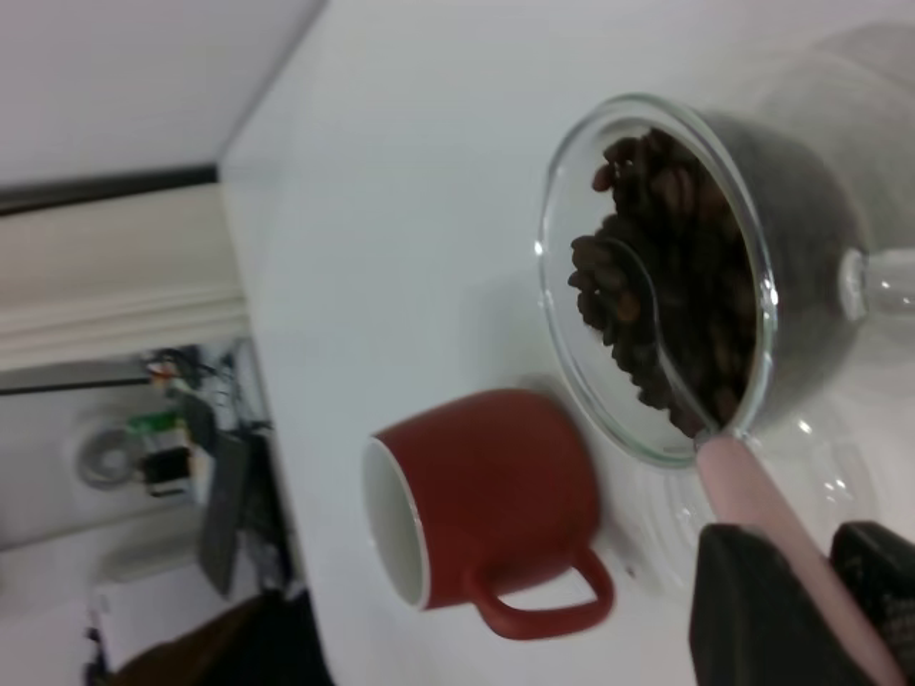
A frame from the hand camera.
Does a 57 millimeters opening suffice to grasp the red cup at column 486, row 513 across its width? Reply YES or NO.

NO

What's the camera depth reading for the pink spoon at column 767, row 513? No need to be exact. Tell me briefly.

Estimated at 128 millimeters.

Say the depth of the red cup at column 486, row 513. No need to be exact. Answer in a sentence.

That's 356 millimeters.

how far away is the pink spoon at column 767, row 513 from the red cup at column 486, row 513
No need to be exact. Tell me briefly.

Around 235 millimeters, point to point.

